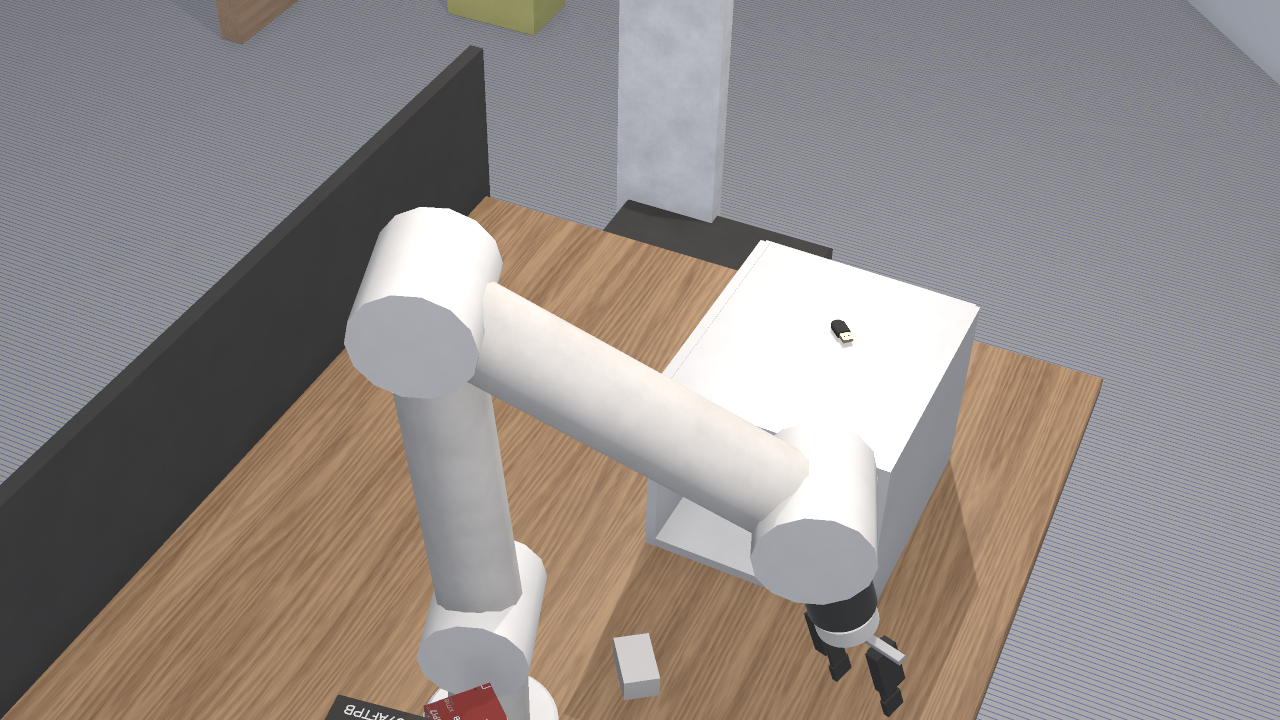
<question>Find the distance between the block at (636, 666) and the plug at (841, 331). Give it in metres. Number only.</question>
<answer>0.42</answer>
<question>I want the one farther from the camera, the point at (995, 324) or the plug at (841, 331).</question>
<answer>point at (995, 324)</answer>
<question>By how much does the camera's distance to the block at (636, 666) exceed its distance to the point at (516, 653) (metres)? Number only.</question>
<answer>0.23</answer>
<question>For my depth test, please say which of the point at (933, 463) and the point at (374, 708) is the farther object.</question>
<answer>point at (933, 463)</answer>
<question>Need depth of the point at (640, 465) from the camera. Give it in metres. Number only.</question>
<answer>1.34</answer>
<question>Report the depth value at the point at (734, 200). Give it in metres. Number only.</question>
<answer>4.00</answer>
